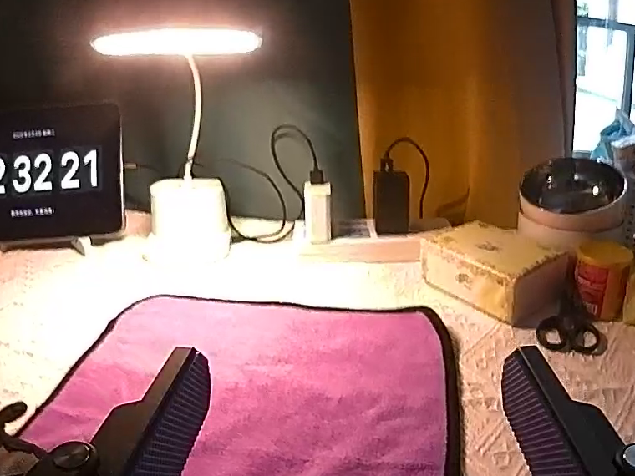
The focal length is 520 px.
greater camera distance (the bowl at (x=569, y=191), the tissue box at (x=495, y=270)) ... the bowl
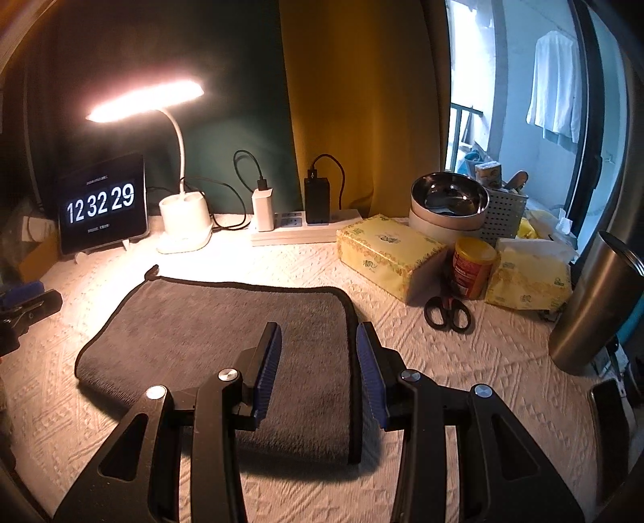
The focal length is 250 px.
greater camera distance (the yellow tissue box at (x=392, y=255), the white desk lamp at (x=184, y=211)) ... the white desk lamp
